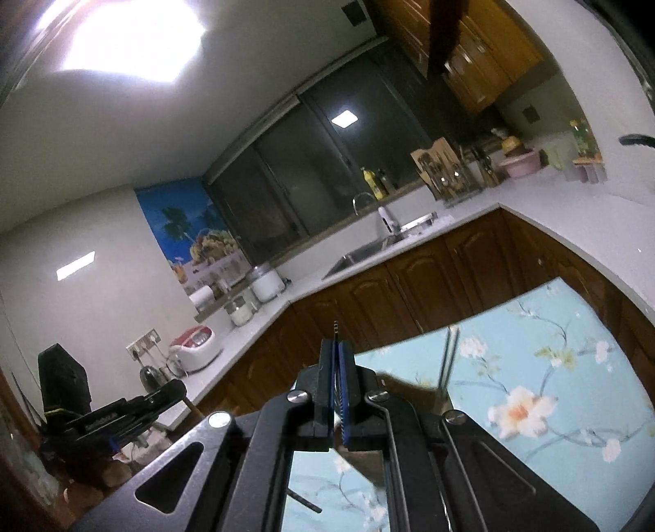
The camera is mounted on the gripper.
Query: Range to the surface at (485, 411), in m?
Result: I'd say 0.304 metres.
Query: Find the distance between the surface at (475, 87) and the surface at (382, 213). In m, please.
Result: Roughly 1.068 metres.
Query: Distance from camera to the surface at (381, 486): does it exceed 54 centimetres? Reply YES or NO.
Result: NO
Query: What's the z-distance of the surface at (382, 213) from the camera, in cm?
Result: 167.7 centimetres.
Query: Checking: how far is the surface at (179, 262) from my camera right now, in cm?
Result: It's roughly 180.5 centimetres from the lens.
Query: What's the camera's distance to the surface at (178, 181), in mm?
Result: It's roughly 2012 millimetres from the lens.
